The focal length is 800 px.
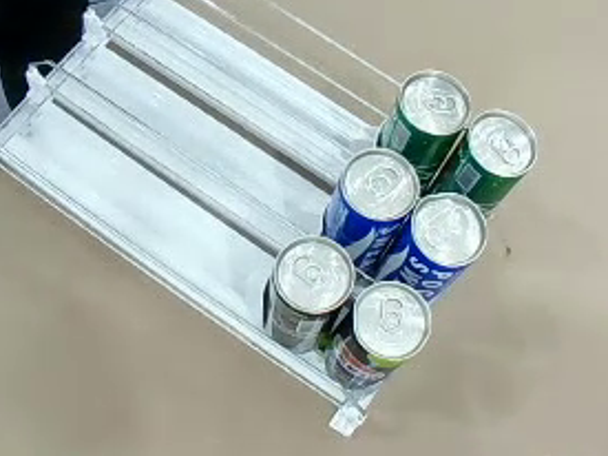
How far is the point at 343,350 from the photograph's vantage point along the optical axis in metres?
0.54

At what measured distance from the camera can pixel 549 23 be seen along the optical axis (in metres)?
0.76

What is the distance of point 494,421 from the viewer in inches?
23.98

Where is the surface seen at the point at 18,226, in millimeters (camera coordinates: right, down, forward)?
(-230, -1, 615)

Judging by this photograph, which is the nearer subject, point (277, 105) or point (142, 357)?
point (142, 357)

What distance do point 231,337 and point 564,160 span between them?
344 mm

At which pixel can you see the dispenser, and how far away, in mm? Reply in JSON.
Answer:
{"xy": [195, 118], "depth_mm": 661}

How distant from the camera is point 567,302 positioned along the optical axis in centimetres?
65.4

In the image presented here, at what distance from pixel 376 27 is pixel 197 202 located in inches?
9.60

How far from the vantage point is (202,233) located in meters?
0.63

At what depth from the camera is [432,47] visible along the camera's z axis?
0.73 meters

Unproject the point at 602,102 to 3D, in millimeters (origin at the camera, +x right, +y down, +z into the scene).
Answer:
(291, -123, 735)

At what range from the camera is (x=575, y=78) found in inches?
29.14

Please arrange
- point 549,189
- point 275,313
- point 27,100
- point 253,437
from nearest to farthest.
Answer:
point 275,313, point 253,437, point 27,100, point 549,189

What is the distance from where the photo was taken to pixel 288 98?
2.228 feet

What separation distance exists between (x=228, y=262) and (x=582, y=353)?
0.999 ft

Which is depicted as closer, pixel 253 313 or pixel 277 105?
pixel 253 313

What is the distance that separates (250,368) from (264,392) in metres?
0.02
